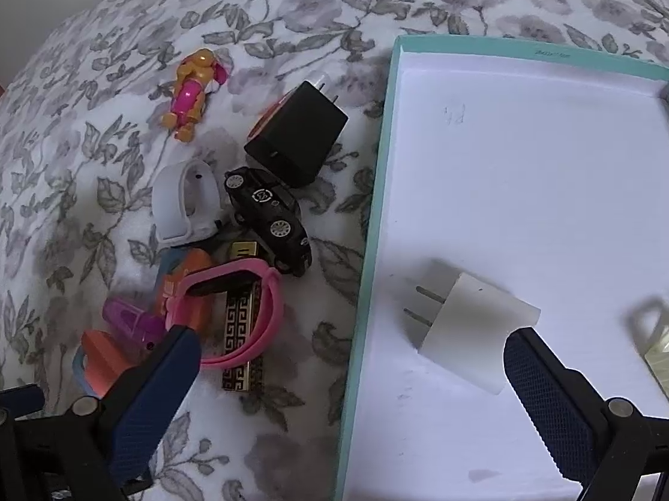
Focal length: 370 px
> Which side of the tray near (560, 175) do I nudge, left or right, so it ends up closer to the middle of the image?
right
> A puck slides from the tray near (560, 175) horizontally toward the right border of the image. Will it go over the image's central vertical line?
no
